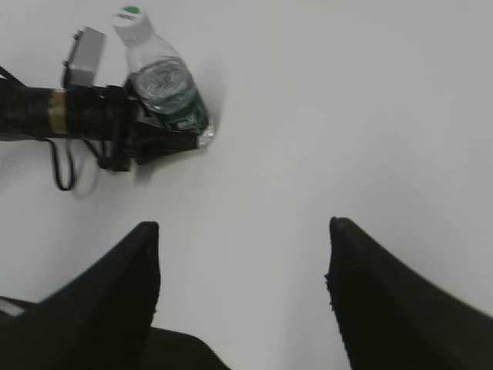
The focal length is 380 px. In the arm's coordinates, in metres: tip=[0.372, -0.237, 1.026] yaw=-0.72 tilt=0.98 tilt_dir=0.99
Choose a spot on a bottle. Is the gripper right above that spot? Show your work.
Bottle: pixel (166, 89)
Spot straight below the gripper: (298, 345)
Error right in the picture ≈ -0.103 m
Error up in the picture ≈ 0.225 m
Picture right, in the arm's axes = (cos(yaw), sin(yaw)) = (cos(-0.72), sin(-0.72)) = (0.752, -0.659)
Picture up, in the arm's axes = (-sin(yaw), cos(yaw)) = (0.659, 0.752)
Move = error right × picture right + error up × picture up = -0.103 × (0.752, -0.659) + 0.225 × (0.659, 0.752) = (0.071, 0.237) m
Goal = tip + move = (0.372, -0.237) + (0.071, 0.237) = (0.443, 0.000) m
Length of the move = √(0.071² + 0.237²) = 0.247 m
Lined up (within 0.02 m)? 0.247 ≥ 0.02, so no
